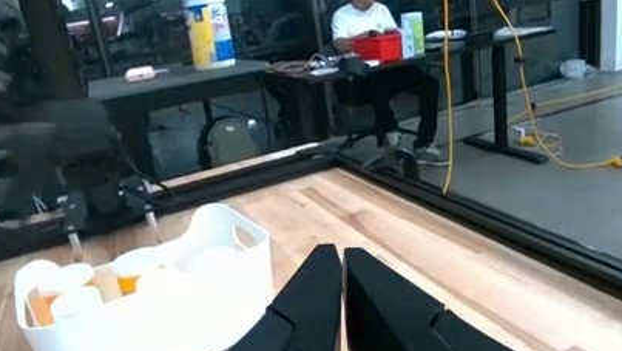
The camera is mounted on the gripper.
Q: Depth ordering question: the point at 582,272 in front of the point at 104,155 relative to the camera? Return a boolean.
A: True
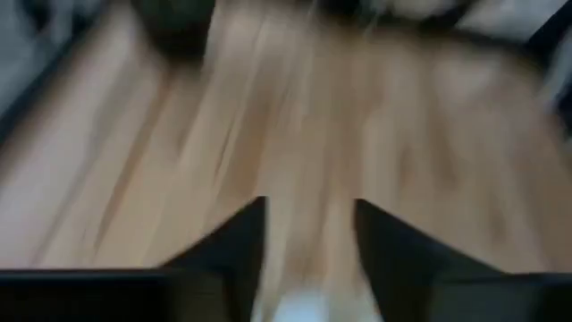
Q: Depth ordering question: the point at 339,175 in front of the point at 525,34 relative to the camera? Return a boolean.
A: True
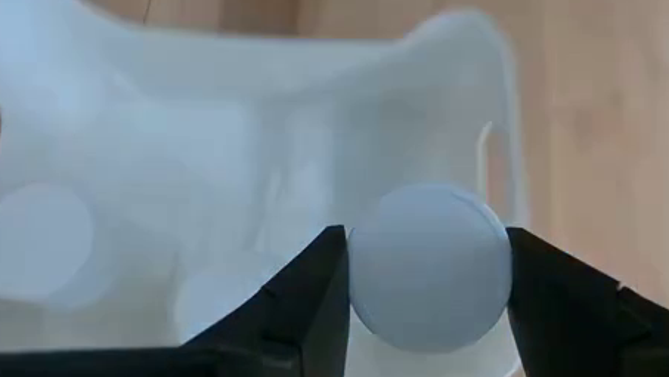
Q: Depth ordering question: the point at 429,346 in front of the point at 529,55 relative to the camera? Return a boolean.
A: True
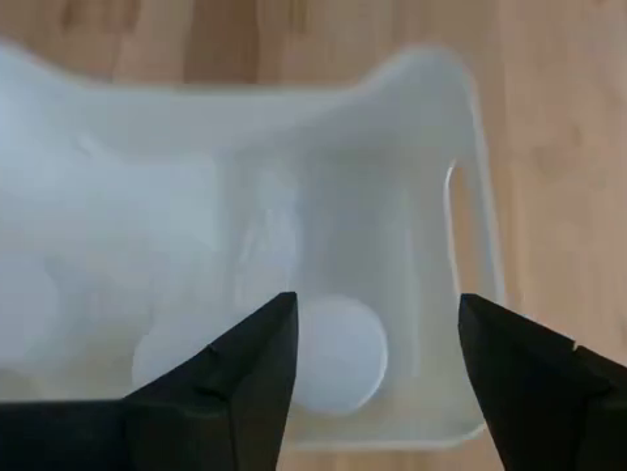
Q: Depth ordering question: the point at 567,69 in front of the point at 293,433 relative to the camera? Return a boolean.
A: False
